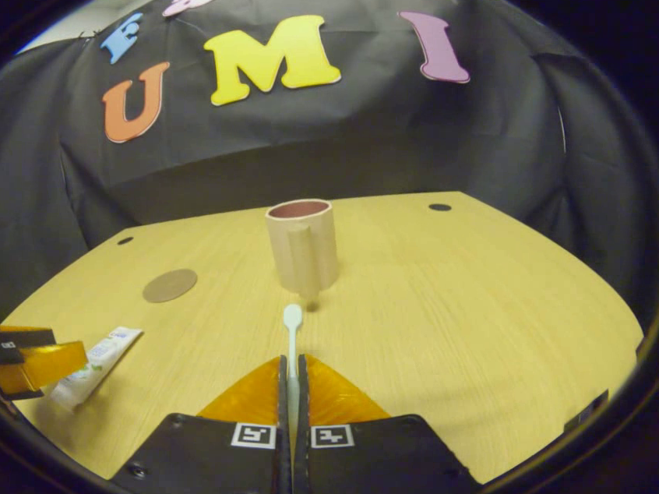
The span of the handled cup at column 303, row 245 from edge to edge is seven centimetres.
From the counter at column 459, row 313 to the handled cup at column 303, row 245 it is eighteen centimetres.
